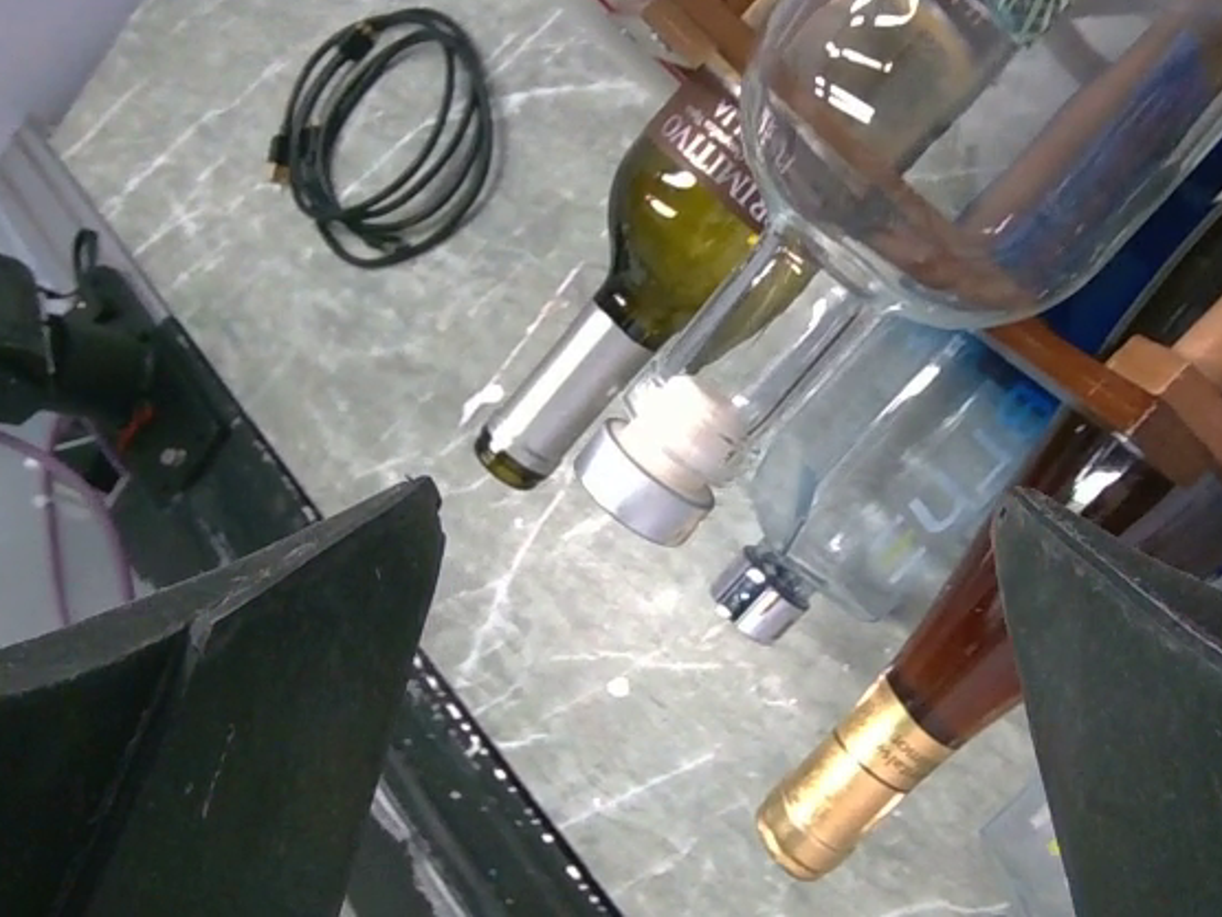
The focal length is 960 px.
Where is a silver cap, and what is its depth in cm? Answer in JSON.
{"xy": [761, 597], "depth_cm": 35.8}
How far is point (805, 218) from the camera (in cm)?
20.0
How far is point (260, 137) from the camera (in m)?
0.657
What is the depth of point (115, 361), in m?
0.609
